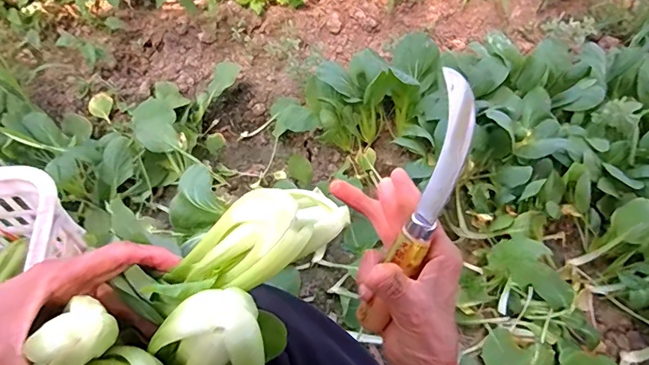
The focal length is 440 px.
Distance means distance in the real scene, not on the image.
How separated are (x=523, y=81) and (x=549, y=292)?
451 millimetres

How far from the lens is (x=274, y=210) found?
0.22m

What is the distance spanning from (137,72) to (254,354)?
0.97 meters

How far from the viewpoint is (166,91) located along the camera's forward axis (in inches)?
37.76

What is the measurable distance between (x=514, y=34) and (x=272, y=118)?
2.218 feet

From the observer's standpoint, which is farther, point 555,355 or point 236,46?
point 236,46

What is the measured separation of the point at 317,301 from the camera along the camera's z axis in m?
0.80

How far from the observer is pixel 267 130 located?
100.3cm

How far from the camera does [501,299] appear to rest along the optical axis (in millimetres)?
792

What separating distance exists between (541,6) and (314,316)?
105.0 cm

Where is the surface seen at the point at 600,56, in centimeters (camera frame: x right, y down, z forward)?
(64.2, -29.3, 102.7)

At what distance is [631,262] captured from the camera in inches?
32.16

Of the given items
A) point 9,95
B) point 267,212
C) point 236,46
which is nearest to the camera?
point 267,212

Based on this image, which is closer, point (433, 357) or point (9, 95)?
point (433, 357)

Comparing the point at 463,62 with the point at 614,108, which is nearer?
the point at 614,108

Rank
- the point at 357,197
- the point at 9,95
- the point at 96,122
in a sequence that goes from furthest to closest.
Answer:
the point at 96,122 → the point at 9,95 → the point at 357,197

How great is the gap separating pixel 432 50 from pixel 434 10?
0.27 m

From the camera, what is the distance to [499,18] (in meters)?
1.16

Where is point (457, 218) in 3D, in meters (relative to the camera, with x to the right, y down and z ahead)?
(0.273, 0.073, 0.906)

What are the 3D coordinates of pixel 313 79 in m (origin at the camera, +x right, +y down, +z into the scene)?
(-0.024, -0.225, 0.969)

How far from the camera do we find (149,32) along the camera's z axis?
103.2cm

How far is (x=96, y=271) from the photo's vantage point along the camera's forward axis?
0.26 meters

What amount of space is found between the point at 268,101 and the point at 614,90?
0.77m
